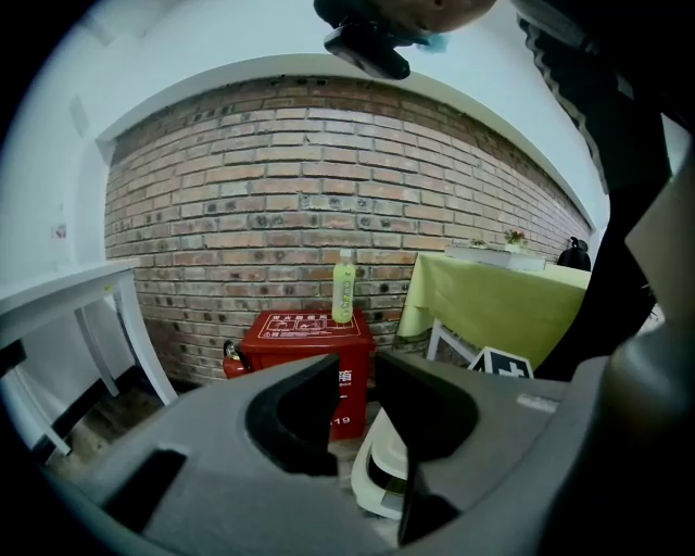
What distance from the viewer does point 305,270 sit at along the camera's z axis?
1.796ft

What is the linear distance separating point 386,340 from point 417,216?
1.692ft

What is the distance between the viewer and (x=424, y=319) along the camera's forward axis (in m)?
0.598

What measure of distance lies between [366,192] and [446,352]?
82.0 cm

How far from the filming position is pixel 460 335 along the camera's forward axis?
0.367 metres

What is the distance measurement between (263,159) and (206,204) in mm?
257

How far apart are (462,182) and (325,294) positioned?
0.742m

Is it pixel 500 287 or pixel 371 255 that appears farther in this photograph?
pixel 371 255

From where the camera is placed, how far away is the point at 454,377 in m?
0.066

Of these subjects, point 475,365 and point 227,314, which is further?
point 227,314

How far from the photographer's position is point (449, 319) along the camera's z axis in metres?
0.419

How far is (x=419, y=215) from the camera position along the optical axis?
0.575 m

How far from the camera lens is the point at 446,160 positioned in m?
0.546

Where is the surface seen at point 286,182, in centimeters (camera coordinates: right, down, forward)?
(-21.7, -30.8, 47.9)

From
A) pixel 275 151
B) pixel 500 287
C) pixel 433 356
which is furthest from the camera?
pixel 433 356

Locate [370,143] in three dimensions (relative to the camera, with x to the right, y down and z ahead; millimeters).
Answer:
(68, -474, 493)

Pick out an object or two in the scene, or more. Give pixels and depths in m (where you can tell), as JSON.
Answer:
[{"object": "red box", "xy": [310, 331], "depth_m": 0.440}, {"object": "green bottle", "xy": [344, 286], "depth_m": 0.460}, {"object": "bin", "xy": [380, 477]}]

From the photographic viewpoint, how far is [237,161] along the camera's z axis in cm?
43.0
